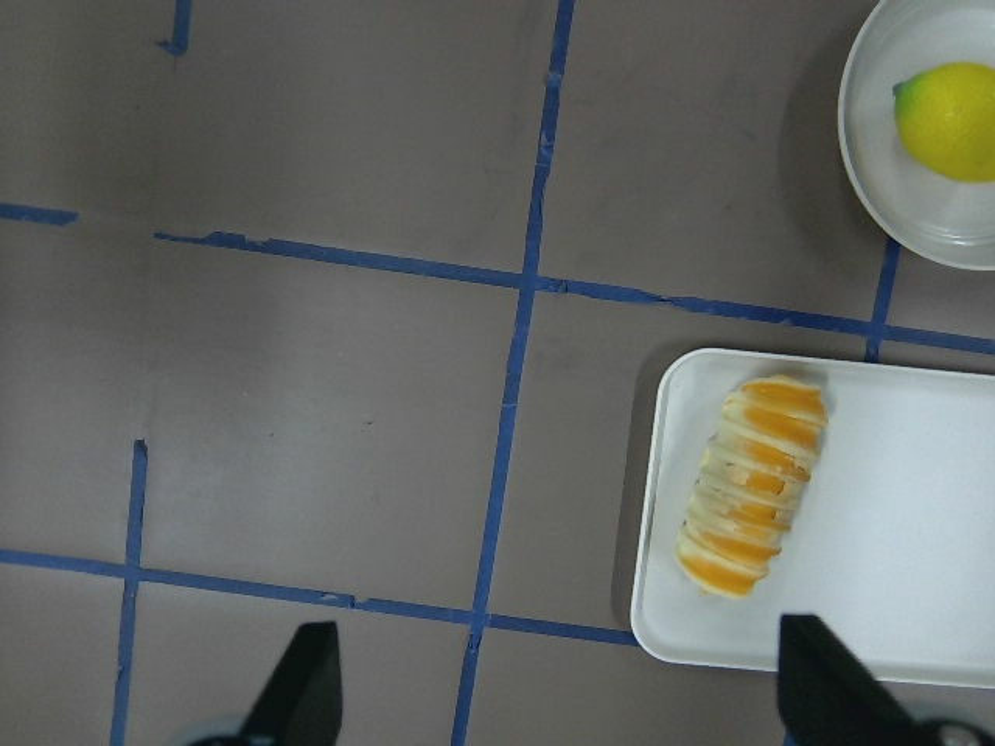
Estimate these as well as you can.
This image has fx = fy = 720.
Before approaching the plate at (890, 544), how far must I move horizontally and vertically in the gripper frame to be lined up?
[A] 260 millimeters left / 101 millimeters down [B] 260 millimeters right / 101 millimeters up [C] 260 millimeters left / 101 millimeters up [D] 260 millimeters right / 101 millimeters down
D
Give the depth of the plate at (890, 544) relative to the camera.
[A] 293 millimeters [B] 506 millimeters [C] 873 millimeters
B
